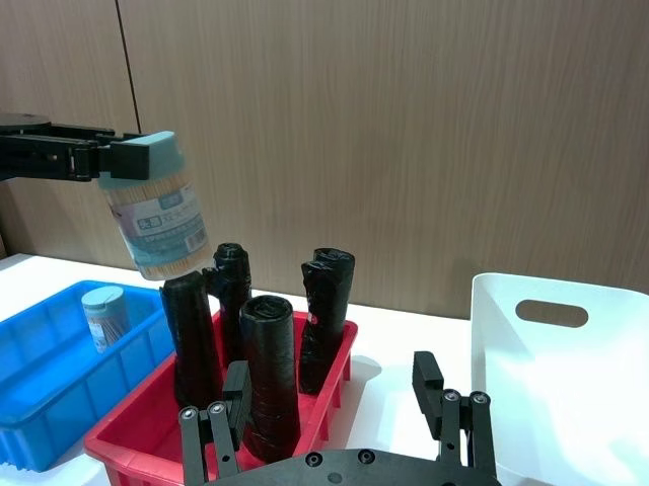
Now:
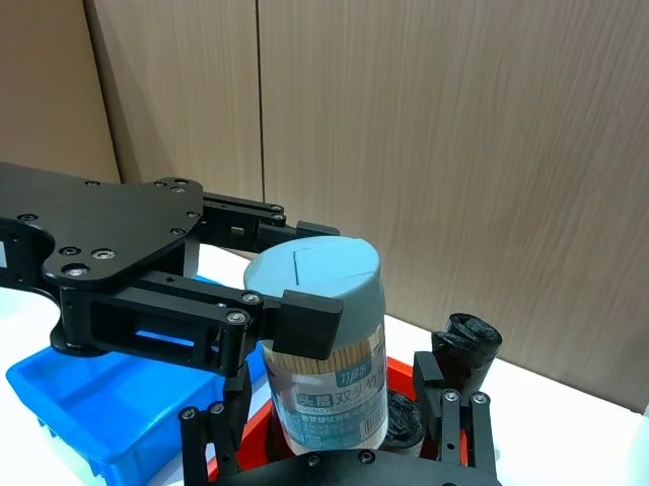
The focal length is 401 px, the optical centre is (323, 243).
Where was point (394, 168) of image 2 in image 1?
[265, 161]
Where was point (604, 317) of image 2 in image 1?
[443, 251]
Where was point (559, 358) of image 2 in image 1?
[421, 295]
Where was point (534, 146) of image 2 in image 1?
[365, 125]
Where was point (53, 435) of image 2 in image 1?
out of view
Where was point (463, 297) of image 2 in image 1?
hidden
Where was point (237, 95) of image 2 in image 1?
[116, 117]
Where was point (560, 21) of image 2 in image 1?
[361, 31]
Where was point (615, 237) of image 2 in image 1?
[434, 185]
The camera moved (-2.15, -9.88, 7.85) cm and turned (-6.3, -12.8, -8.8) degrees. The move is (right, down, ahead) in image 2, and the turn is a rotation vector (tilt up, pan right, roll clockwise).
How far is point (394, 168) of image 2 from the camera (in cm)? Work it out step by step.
Same point in image 1: (265, 161)
Lens distortion: small
With the camera's turn undone = (265, 161) rotated by (6.3, 12.8, 8.8) degrees = (371, 113)
Disparity in y = 113 - 168 = -55 px
Pixels from centre = 113 - 243 = -130 px
Depth = (focal length * move down - pixels from centre * move ahead) / disparity = (401 * (-9.88) - (-130) * 7.85) / (-55) = (-3961.88 - (-1020.5)) / (-55) = -2941.38 / (-55) = 53.5 cm
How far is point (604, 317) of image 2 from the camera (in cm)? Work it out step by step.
Same point in image 1: (443, 251)
Lens distortion: small
With the camera's turn undone = (443, 251) rotated by (6.3, 12.8, 8.8) degrees = (550, 233)
Disparity in y = 233 - 317 = -84 px
Pixels from centre = 233 - 243 = -10 px
Depth = (focal length * move down - pixels from centre * move ahead) / disparity = (401 * (-9.88) - (-10) * 7.85) / (-84) = (-3961.88 - (-78.5)) / (-84) = -3883.38 / (-84) = 46.2 cm
